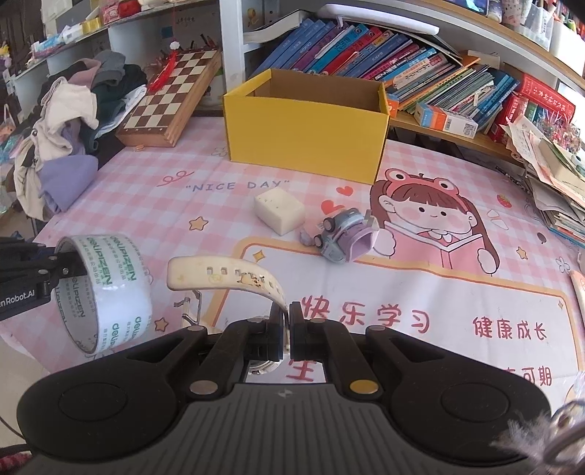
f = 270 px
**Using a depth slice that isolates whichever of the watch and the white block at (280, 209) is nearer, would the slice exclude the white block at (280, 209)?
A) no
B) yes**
B) yes

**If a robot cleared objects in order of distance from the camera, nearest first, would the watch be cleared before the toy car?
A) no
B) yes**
B) yes

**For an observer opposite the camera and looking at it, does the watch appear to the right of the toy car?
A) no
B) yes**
B) yes

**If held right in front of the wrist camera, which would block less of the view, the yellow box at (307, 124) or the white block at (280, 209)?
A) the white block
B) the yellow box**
A) the white block

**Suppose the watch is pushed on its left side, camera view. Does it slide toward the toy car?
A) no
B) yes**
B) yes

